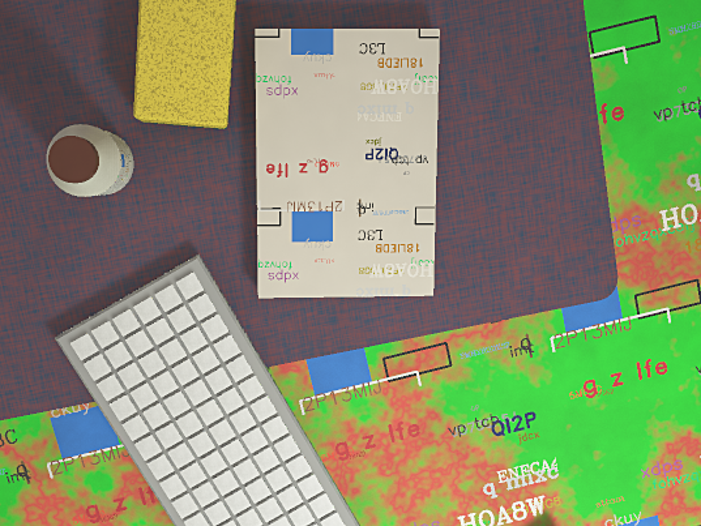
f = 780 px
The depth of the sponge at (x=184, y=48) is 21.9 in.
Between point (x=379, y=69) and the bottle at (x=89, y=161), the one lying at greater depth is point (x=379, y=69).
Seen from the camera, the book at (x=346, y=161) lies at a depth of 23.6 in.
